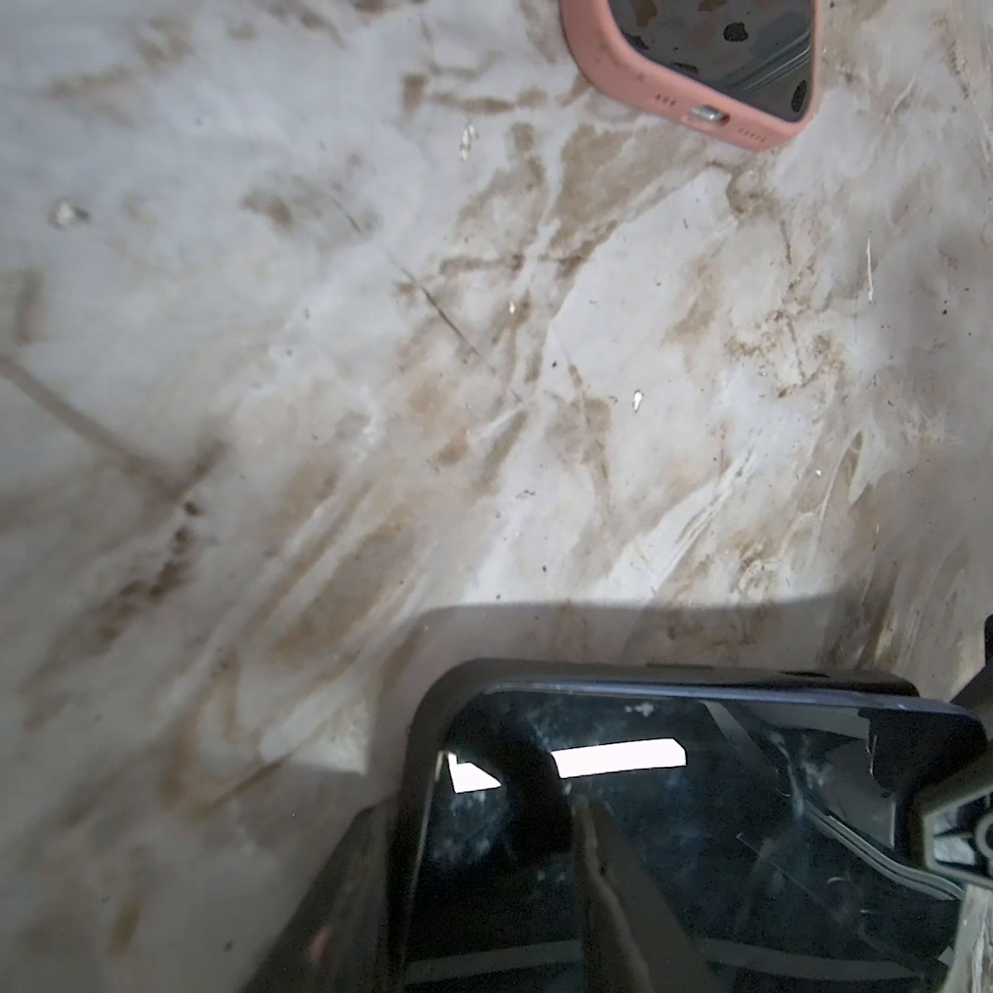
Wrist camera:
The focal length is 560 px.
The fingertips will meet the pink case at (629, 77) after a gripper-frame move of 1.2 in right, 4.4 in up and 3.0 in forward.
